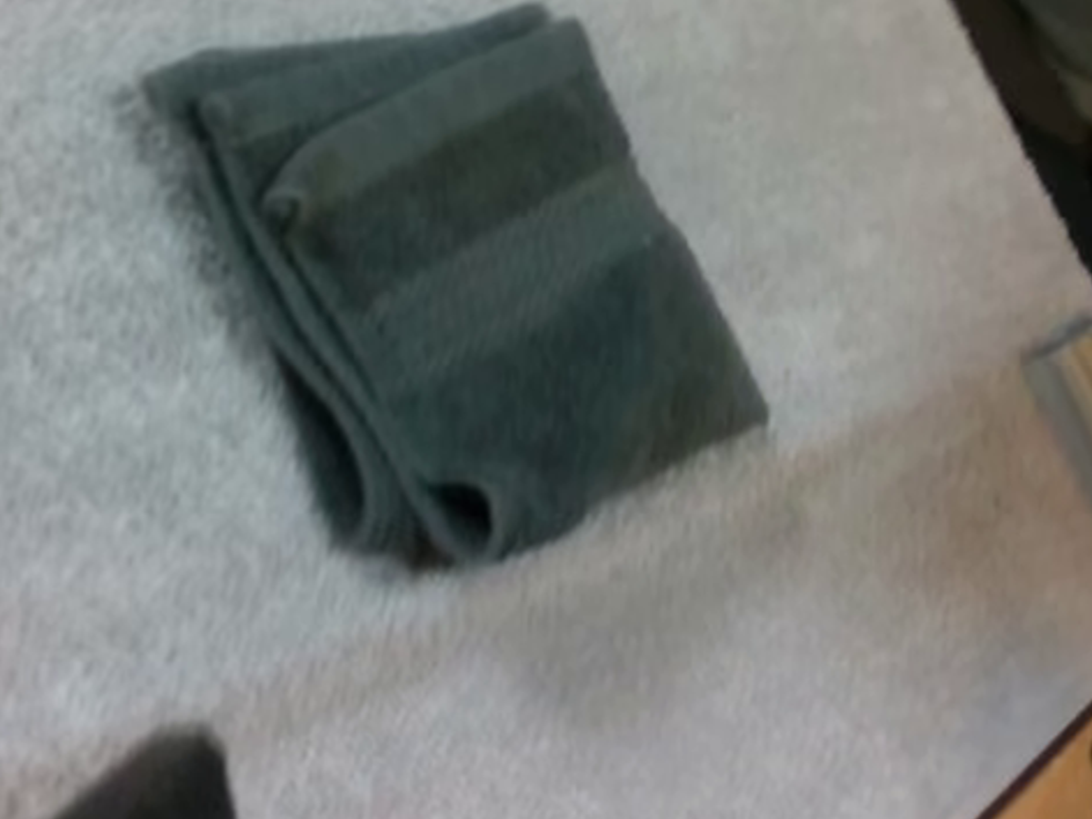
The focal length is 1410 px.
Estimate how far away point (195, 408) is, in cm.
31.2
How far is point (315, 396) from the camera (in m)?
0.333
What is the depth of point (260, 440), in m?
0.319
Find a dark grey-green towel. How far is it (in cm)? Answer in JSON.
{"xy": [500, 338], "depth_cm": 36.5}
